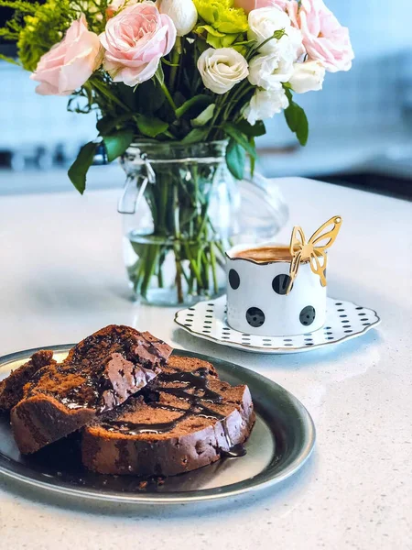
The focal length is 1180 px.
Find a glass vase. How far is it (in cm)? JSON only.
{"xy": [178, 220], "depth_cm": 99.5}
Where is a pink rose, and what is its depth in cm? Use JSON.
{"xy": [69, 61], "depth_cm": 88.2}
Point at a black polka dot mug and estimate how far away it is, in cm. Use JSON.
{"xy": [272, 292], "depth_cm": 87.9}
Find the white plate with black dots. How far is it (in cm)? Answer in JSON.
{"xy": [329, 335], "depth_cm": 88.1}
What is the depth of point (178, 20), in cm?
87.6
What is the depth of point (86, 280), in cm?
108.2
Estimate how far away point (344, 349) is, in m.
0.88
